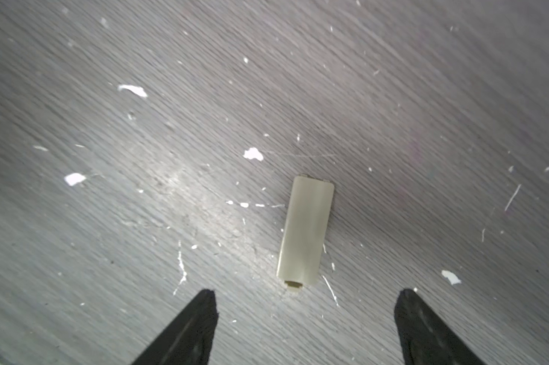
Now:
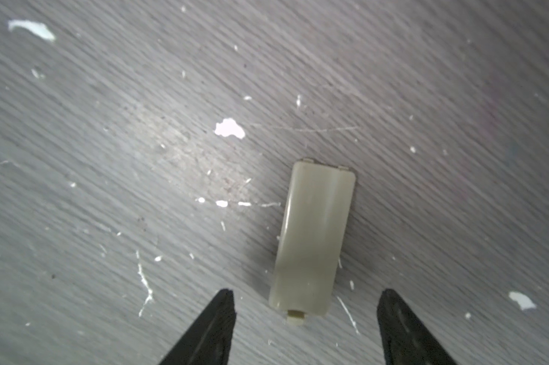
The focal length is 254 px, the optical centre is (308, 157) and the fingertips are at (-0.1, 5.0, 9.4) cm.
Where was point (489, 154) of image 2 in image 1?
[417, 172]
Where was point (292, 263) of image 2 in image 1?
[290, 249]
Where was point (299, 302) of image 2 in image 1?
[295, 276]
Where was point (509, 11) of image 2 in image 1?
[420, 89]
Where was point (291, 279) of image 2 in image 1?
[289, 260]
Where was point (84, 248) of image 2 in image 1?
[140, 238]
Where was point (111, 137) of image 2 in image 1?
[173, 158]
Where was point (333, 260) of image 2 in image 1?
[319, 246]
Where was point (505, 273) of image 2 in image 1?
[437, 256]
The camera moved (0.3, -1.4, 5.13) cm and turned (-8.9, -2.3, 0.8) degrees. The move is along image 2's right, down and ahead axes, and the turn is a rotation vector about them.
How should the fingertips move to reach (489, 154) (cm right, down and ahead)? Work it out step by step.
In image 1: (417, 172)
Lens distortion: small
With the camera's turn undone = (417, 172) rotated by (8.9, 2.3, -0.8) degrees = (430, 131)
Parallax in x = 430 − 489 = -59 px
Pixels from centre = 430 − 308 = 122 px
Depth = (focal length × move right − pixels from centre × move ahead) ÷ parallax = (254 × 0.3 − 122 × 5.13) ÷ (-59) = (76.2 − 625.86) ÷ (-59) = -549.66 ÷ (-59) = 9.3 cm
Right of the camera = (x − centre x) × depth ÷ focal length = (489 − 308) × 9.3 ÷ 254 = 6.6 cm
Down from the camera = (y − centre y) × depth ÷ focal length = (154 − 157) × 9.3 ÷ 254 = -0.1 cm
From the fingertips = (right, down, depth) − fingertips = (6.6, -0.1, 9.3) − (-0.1, 5.0, 9.4) = (6.7, -5.1, -0.1) cm
Would closing now pinch that exact spot? no
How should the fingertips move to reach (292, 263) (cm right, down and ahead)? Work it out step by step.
In image 1: (290, 249)
Lens distortion: small
With the camera's turn undone = (290, 249) rotated by (8.9, 2.3, -0.8) degrees = (302, 206)
Parallax in y = 206 − 263 = -57 px
Pixels from centre = 206 − 157 = 49 px
Depth = (focal length × move down − pixels from centre × move ahead) ÷ parallax = (254 × (-1.4) − 49 × 5.13) ÷ (-57) = (-355.6 − 251.37) ÷ (-57) = -606.97 ÷ (-57) = 10.6 cm
Right of the camera ≈ -0.7 cm
Down from the camera ≈ 4.2 cm
From the fingertips = (right, down, depth) − fingertips = (-0.7, 4.2, 10.6) − (-0.1, 5.0, 9.4) = (-0.6, -0.8, 1.2) cm
Would closing now pinch that exact spot? maybe
